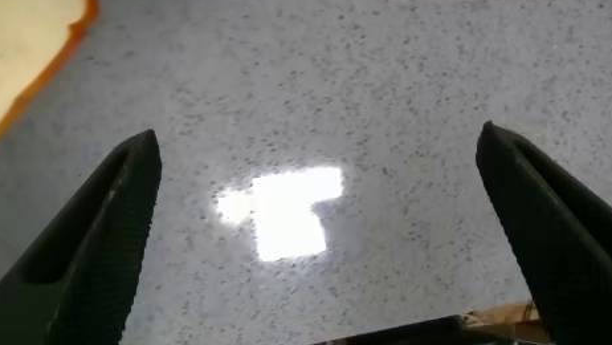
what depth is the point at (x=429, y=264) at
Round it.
40cm
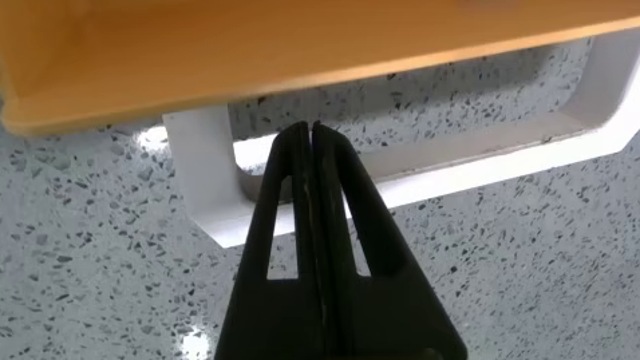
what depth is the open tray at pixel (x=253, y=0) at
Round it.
10cm
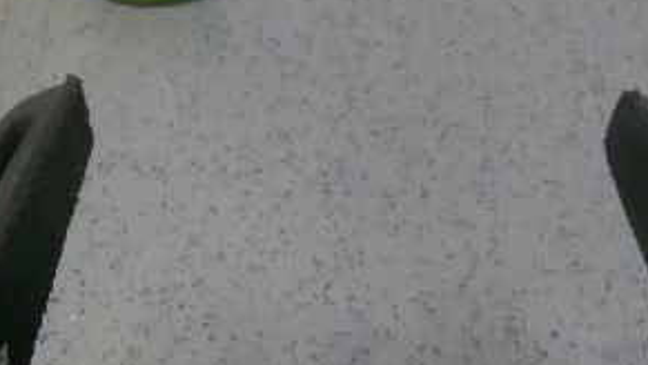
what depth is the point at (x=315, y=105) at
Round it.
37cm
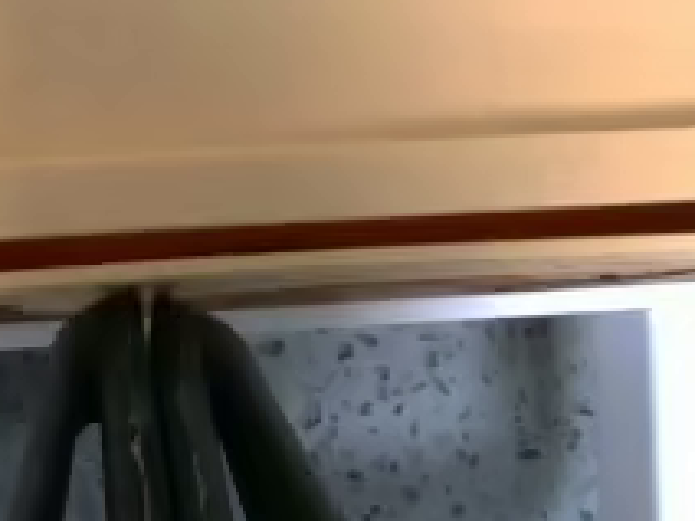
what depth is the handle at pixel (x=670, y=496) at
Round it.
16cm
